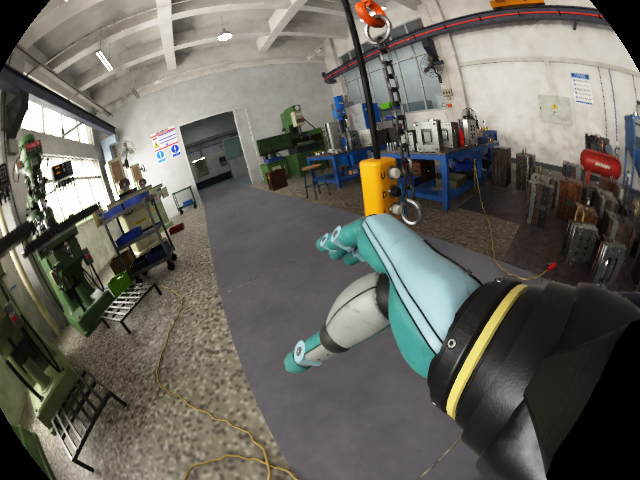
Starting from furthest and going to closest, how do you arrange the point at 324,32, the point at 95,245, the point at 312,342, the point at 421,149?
1. the point at 324,32
2. the point at 95,245
3. the point at 421,149
4. the point at 312,342

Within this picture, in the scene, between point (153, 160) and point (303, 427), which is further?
point (153, 160)

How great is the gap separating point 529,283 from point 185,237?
4.025 m

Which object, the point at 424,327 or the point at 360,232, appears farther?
the point at 360,232

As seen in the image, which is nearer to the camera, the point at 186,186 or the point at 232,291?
the point at 232,291

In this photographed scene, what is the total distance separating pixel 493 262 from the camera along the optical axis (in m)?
1.051

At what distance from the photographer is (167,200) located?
5.335 meters

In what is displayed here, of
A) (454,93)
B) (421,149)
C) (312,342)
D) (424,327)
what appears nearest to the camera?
(424,327)

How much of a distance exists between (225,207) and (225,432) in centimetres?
434.8

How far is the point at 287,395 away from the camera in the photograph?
2.270 feet

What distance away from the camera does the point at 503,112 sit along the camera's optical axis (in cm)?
292.3

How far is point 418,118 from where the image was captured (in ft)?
16.256

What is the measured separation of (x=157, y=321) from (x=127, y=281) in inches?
34.75

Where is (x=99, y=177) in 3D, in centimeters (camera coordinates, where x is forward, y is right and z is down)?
(357.2, -603.2, -171.0)

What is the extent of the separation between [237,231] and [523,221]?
3118 mm

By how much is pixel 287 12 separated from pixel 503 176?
225.84 inches

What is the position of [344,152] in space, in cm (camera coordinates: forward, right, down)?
(327.4, 39.1, -139.8)

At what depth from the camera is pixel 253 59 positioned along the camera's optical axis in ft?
16.773

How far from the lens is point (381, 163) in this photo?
0.342m

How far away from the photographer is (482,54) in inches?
99.25

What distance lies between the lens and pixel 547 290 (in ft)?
0.121

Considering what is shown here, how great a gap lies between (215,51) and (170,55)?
170.0 cm

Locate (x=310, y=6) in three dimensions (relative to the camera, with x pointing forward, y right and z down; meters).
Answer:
(3.060, -0.229, -5.635)
